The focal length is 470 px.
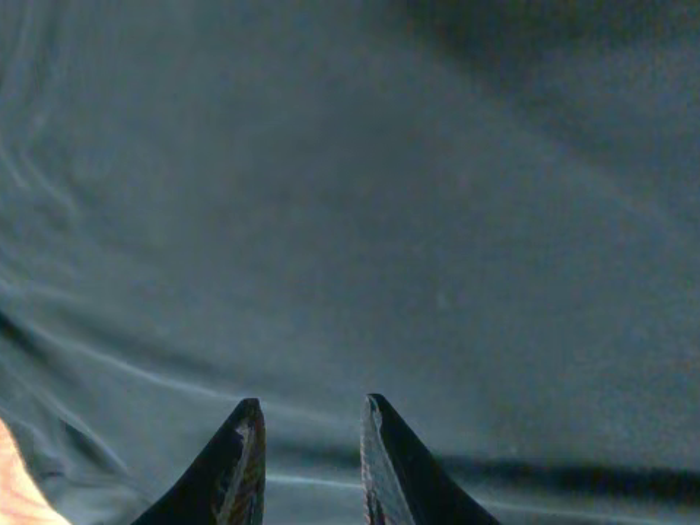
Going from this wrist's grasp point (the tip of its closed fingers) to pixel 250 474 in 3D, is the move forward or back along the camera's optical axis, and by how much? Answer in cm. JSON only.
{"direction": "back", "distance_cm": 2.0}

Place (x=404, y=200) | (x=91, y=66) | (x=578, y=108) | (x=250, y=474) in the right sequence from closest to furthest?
(x=250, y=474) → (x=578, y=108) → (x=404, y=200) → (x=91, y=66)

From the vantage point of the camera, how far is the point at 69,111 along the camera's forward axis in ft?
0.80

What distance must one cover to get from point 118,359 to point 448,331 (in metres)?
0.22

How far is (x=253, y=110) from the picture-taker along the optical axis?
208 millimetres

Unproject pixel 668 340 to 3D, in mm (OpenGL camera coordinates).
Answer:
(117, -29, -184)

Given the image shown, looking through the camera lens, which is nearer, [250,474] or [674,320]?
[250,474]

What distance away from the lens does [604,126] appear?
0.17 metres

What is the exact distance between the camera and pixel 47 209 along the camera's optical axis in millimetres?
280

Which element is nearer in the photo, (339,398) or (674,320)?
(674,320)

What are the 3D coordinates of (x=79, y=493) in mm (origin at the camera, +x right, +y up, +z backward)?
(-241, -206, -399)

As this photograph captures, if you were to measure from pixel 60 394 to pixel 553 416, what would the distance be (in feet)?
1.14

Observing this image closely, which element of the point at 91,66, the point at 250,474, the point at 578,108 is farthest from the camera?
the point at 91,66

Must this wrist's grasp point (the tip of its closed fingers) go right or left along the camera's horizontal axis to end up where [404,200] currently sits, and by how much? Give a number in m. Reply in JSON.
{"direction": "right", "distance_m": 0.031}

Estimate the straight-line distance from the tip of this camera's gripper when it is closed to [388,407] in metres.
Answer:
0.02

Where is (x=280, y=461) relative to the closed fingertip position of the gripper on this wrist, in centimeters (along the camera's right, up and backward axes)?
(-3.4, -8.7, -19.2)

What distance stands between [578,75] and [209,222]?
0.17 m

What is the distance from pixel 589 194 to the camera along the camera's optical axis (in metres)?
0.17

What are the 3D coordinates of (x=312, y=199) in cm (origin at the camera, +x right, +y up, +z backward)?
(-1.7, 2.9, -21.3)

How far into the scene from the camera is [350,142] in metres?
0.20

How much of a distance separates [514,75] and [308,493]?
253 millimetres

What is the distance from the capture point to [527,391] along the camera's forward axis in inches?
8.31

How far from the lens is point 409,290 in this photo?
21.3 cm

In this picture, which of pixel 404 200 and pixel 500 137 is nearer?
pixel 500 137

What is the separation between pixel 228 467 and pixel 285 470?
24.6cm

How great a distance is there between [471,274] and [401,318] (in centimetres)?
3.9

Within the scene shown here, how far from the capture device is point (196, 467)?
0.212ft
